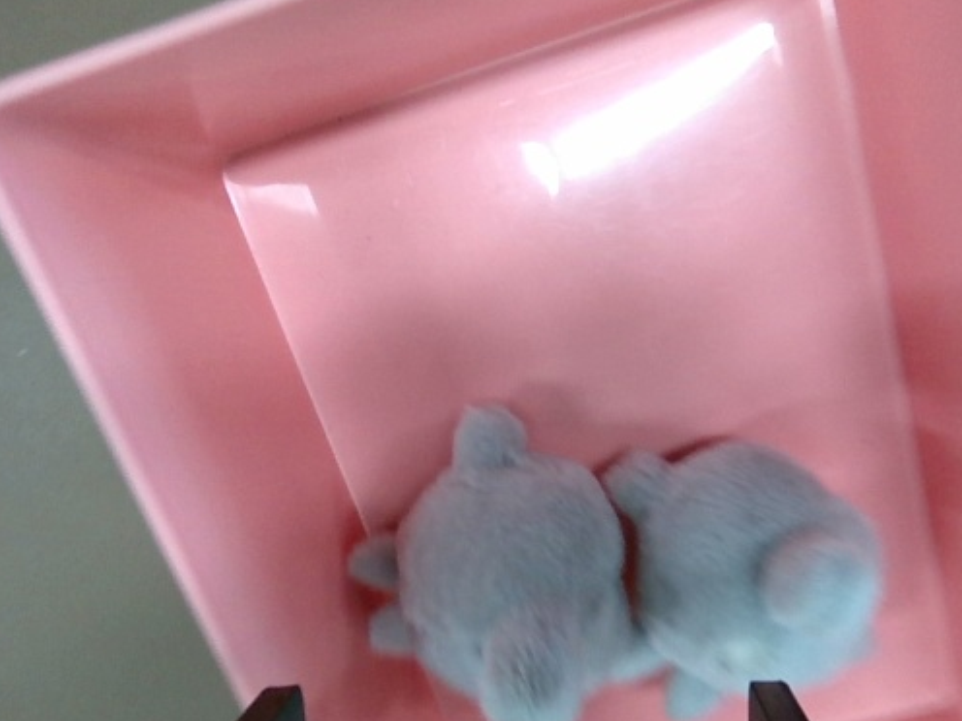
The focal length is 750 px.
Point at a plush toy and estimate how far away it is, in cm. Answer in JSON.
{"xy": [759, 564], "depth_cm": 22.8}
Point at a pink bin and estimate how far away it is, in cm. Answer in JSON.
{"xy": [664, 202], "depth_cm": 26.2}
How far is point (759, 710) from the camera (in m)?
0.137
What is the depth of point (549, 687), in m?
0.212
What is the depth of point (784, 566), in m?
0.217
